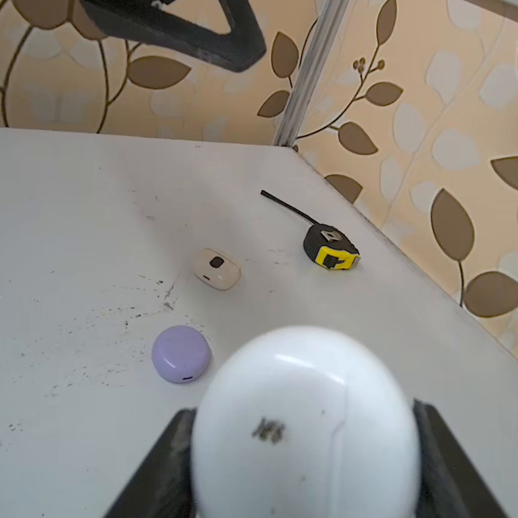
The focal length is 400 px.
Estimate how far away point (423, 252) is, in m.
0.723
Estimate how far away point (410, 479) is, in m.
0.079
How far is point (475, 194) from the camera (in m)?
0.655
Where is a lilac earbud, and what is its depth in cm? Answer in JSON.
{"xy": [182, 353], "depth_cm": 35.2}
